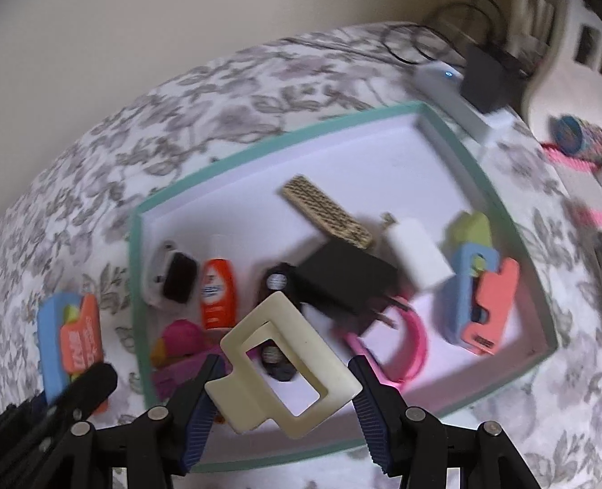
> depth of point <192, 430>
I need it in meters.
~0.066 m
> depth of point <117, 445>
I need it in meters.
~0.052 m
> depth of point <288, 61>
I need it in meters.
~0.332 m
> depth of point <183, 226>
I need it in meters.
~0.242 m
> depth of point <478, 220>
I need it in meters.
~0.178 m
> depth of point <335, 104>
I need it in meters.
~0.274 m
